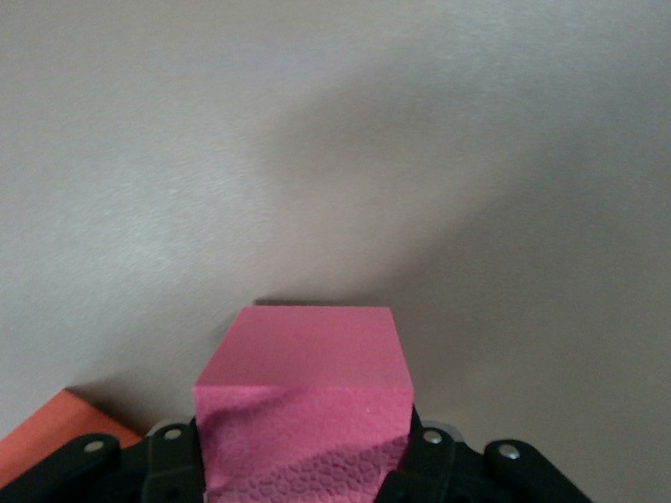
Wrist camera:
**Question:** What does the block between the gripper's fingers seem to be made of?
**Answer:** It looks like it is made of foam, with a pebbled texture on the side facing the camera.

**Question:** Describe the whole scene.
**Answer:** A pink block sits between the black fingers of a gripper at the bottom of the view, with part of an orange block at the lower left. The rest of the view is a plain greyish surface with soft shadows across it.

**Question:** From this vantage point, how far off is the red block at pixel 305,403? Tell me briefly.
**Answer:** Its depth is about 0.11 m.

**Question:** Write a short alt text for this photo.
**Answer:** Gripper at a pink block, orange block nearby

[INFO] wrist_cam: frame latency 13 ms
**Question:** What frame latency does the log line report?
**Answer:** 13 ms

